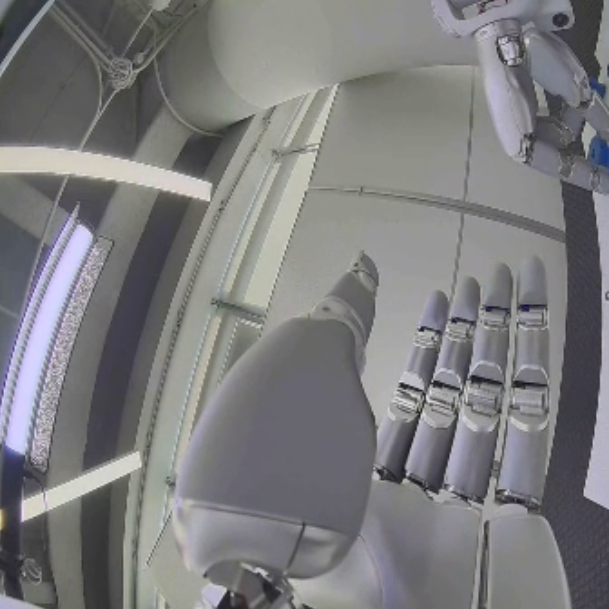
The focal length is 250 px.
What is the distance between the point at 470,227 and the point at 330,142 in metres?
0.911

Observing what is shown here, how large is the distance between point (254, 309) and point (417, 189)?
1353 mm

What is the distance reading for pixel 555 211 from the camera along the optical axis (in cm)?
69.5

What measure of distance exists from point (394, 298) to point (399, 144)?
702 mm

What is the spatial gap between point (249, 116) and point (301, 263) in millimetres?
1572

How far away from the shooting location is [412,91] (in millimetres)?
1202

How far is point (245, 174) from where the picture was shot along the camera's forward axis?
2.147m

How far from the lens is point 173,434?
195.0 cm

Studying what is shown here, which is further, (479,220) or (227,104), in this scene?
(227,104)

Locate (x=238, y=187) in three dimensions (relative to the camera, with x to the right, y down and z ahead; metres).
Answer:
(-0.606, -0.834, 2.124)

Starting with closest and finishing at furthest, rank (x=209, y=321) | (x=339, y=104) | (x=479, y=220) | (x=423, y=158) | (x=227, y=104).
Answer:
1. (x=479, y=220)
2. (x=423, y=158)
3. (x=339, y=104)
4. (x=227, y=104)
5. (x=209, y=321)

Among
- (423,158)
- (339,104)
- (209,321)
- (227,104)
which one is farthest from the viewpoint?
(209,321)

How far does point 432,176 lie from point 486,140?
0.353 m

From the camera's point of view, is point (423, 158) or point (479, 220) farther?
point (423, 158)

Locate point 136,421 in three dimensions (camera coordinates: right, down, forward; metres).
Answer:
(-1.439, 0.723, 1.753)

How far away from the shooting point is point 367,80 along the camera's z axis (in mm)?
1395

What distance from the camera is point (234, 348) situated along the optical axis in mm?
2006

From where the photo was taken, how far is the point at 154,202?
206.1 cm

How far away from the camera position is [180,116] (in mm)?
1975

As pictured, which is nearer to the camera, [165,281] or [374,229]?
[374,229]

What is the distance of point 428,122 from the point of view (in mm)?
1100

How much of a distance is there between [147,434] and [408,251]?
7.274ft

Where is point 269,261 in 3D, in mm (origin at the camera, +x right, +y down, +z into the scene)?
(-273, -261, 1893)
